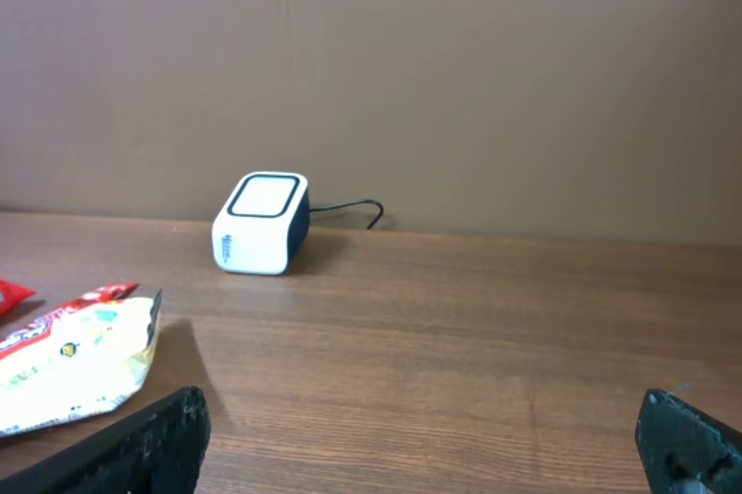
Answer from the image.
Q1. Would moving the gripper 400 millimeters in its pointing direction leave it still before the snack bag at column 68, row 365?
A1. No.

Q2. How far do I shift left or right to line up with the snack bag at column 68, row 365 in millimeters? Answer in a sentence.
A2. I'd say 250 millimeters left.

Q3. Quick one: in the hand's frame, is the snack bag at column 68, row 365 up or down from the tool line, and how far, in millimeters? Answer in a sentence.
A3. You'd move 134 millimeters down.

